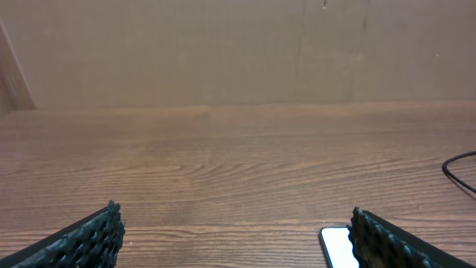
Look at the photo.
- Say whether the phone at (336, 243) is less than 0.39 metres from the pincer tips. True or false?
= True.
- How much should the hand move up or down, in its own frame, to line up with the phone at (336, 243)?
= Down by 0.153 metres.
